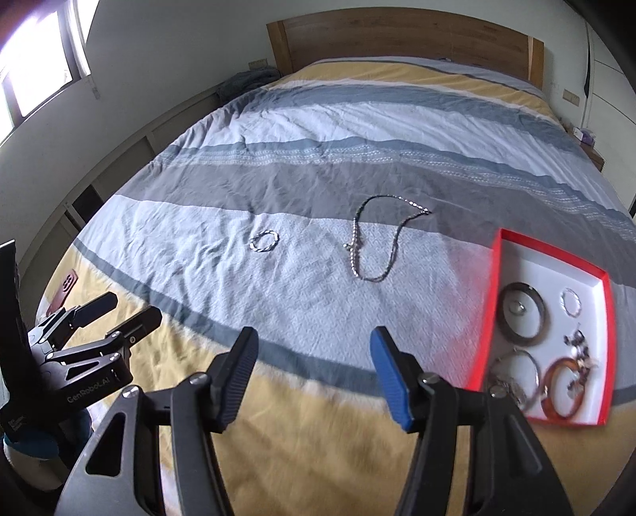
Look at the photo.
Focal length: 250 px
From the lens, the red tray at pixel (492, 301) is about 19.5 cm away.
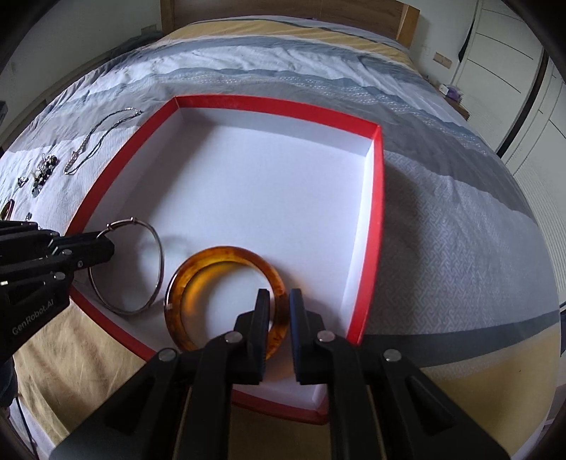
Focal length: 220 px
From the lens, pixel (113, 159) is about 13.5 cm away.
